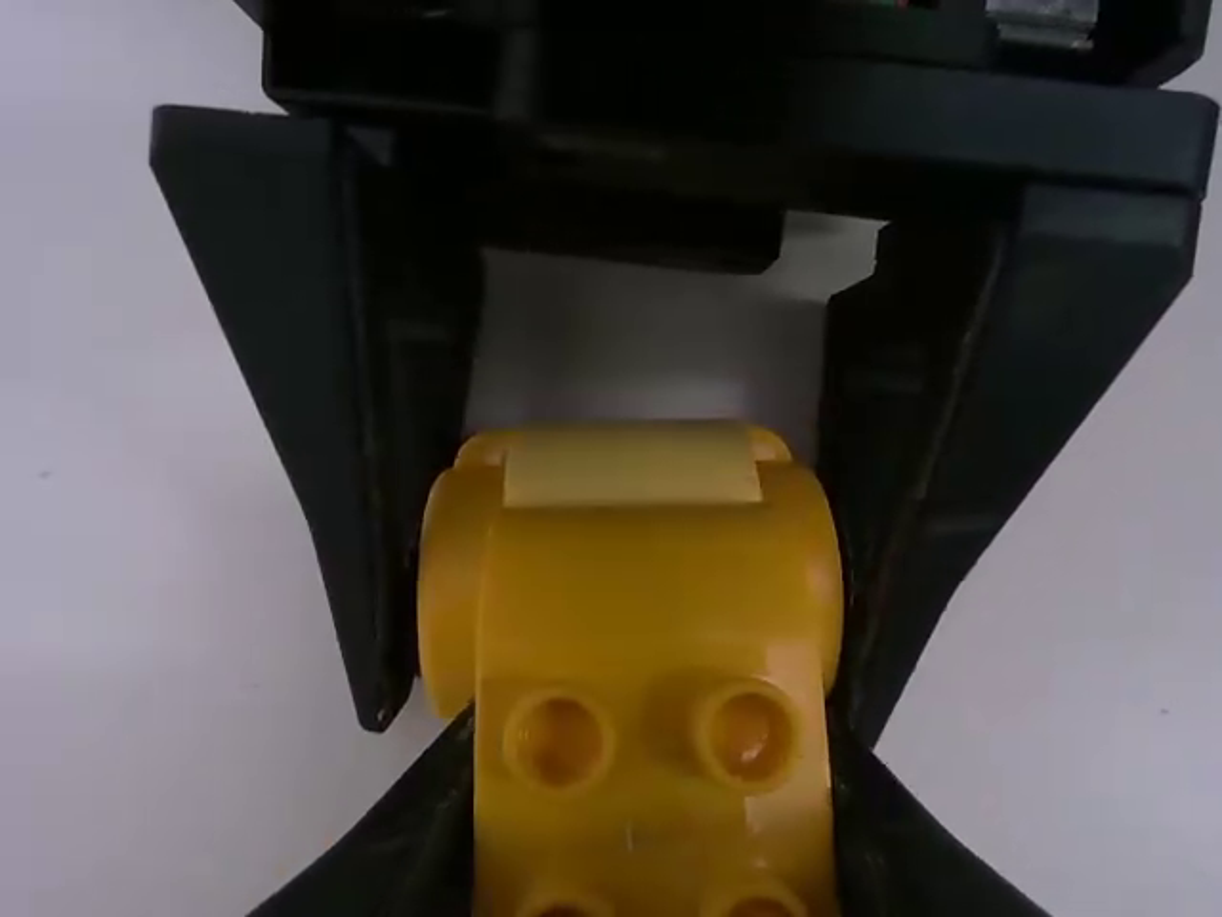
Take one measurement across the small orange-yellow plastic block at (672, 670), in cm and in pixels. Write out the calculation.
Actual span ≈ 4.5 cm
Edges: (422, 670), (835, 670)
Span in pixels = 835 − 422 = 413 px
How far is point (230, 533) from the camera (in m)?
0.125
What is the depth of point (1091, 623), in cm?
13.0
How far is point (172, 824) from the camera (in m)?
0.114
